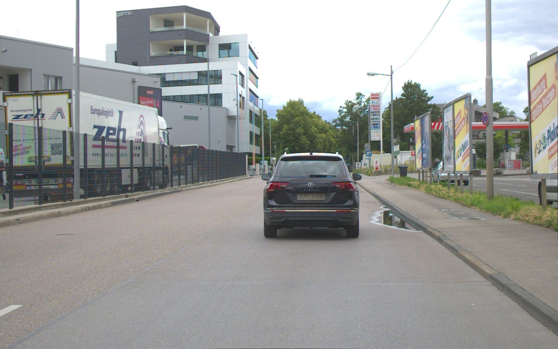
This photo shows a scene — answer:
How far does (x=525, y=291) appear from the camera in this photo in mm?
10779

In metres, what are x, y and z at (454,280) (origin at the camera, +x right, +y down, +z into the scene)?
(2.23, 1.37, 12.53)

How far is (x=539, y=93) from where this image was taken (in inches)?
924

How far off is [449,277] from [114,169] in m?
23.2

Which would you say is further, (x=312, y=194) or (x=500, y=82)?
(x=500, y=82)

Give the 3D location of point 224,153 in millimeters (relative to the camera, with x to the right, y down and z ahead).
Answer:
(-3605, -1163, 68628)

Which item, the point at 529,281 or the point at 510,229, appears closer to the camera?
the point at 529,281

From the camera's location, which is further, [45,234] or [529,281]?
[45,234]

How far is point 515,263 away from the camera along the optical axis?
13.4 meters

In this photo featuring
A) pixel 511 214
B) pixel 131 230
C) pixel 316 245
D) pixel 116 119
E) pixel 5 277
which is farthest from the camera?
pixel 116 119

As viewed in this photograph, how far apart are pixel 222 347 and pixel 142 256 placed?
7.45m

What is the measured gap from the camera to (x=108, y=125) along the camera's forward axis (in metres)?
39.6

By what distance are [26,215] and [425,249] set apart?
11359 mm

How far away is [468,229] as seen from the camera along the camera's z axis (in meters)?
19.5

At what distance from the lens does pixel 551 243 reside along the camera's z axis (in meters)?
15.8

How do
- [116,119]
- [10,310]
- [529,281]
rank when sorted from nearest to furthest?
[10,310], [529,281], [116,119]

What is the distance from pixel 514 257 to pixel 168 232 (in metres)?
8.29

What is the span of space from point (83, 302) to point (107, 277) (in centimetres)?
193

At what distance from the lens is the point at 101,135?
127ft

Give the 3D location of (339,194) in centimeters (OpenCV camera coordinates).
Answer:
(111, 42, 1771)

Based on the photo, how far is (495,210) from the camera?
25.7 m

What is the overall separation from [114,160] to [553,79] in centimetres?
1724

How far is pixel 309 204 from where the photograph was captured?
17670mm
